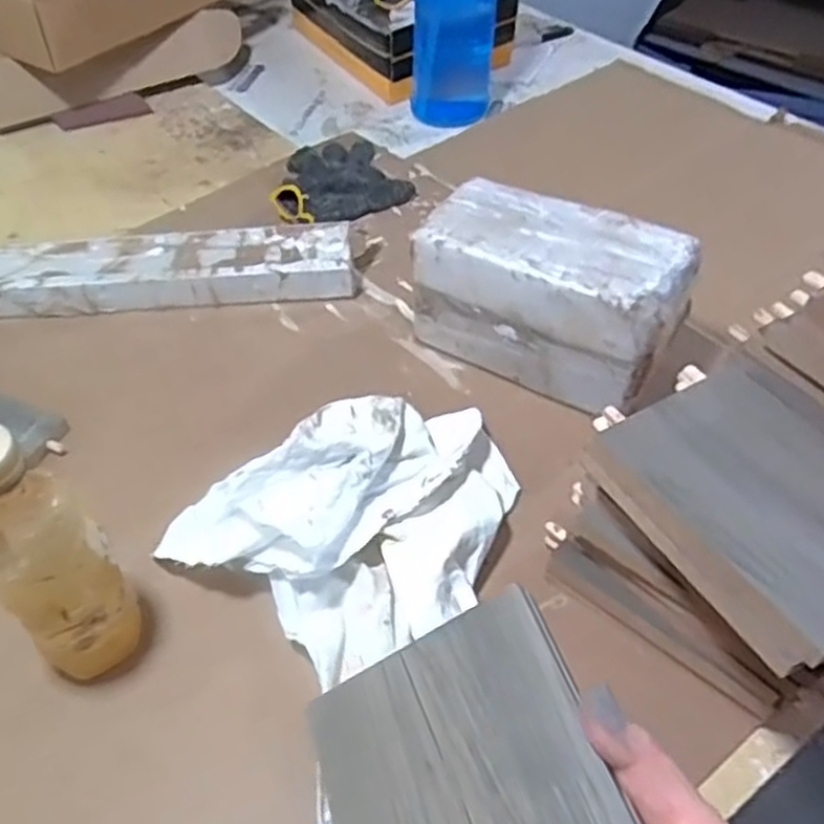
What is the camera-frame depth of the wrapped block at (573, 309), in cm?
67.1
